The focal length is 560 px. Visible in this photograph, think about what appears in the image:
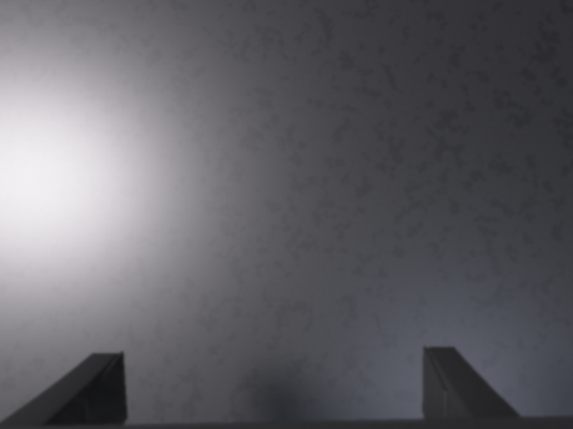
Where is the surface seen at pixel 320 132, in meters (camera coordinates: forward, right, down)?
(0.192, 0.012, -0.028)

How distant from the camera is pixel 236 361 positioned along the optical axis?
0.618 feet

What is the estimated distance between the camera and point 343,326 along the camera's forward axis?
0.187 metres

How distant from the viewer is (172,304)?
19.1 centimetres

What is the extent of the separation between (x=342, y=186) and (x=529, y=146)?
6.6 cm

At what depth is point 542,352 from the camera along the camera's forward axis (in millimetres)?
182

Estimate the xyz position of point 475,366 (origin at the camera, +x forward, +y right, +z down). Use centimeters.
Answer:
(18.3, 6.2, 5.0)

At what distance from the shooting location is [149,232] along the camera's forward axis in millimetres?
193

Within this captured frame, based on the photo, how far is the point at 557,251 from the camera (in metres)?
0.184

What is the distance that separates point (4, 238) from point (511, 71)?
183 mm

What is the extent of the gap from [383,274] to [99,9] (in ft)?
0.450

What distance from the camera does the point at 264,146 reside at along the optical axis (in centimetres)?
19.3

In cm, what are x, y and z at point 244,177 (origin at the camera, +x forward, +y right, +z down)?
(19.3, -1.4, -1.3)

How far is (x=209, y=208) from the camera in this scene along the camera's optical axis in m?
0.193

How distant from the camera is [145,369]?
7.48 inches
